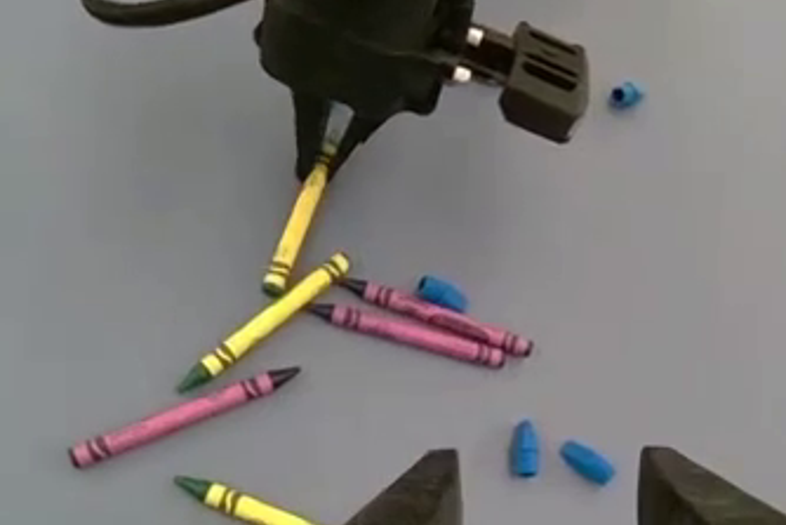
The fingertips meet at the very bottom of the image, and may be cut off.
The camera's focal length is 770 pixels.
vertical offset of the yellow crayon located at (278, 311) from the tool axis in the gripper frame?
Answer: Down 0.04 m
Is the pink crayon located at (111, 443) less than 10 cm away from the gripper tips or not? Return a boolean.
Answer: False
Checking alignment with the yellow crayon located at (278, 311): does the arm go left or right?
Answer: Left
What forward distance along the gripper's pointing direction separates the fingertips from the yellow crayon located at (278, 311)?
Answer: 0.22 m
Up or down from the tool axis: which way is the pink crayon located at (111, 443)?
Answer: Down
